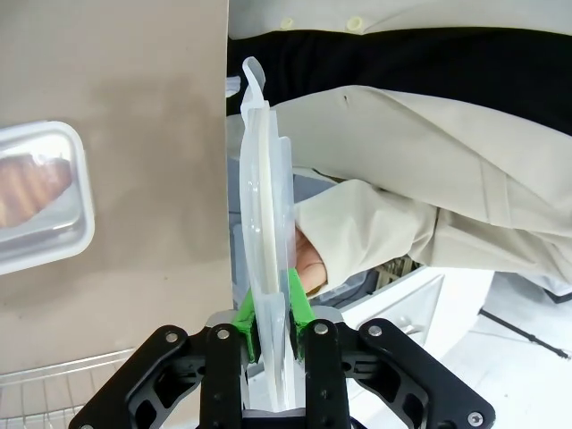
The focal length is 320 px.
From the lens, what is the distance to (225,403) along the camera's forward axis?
0.247ft

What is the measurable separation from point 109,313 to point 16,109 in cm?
27.4

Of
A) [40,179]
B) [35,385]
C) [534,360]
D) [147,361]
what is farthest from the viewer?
[534,360]

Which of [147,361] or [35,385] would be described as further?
[35,385]

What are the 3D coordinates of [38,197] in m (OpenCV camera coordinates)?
(-0.271, -0.026, 0.283)

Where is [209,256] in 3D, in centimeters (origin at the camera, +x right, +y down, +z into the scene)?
(-10.4, 4.8, 43.3)

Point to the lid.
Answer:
(261, 224)

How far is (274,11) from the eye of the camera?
0.37m

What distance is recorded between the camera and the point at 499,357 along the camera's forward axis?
1577mm

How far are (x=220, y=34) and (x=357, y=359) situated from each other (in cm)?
38.4

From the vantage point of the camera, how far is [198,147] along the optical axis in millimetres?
381

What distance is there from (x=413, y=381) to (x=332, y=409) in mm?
26

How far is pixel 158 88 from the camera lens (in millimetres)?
331

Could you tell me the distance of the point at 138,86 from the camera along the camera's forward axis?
31.6cm

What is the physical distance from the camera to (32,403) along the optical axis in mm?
315

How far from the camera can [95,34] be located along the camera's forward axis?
26.6 cm

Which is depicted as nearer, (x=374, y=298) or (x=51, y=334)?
(x=51, y=334)
